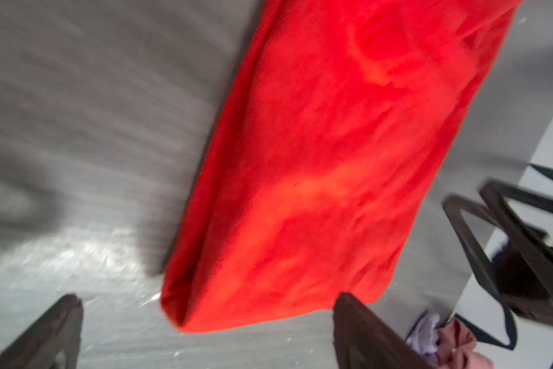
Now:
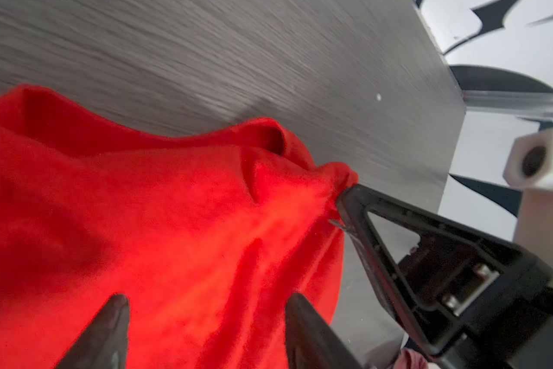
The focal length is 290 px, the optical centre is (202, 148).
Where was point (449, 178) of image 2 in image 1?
[529, 167]
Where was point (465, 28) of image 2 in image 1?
out of view
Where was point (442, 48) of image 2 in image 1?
out of view
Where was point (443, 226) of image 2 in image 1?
moved
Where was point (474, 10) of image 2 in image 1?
out of view
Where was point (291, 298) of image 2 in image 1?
on the gripper
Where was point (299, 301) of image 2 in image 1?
on the gripper
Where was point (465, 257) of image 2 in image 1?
moved
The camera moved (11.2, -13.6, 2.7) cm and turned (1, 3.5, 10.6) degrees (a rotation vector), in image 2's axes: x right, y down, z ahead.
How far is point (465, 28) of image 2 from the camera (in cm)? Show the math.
Match in image 1: out of view, so can't triangulate
Estimated depth ≈ 40.5 cm
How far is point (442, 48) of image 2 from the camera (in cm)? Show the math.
Match in image 1: out of view, so can't triangulate
Estimated depth ≈ 46.6 cm
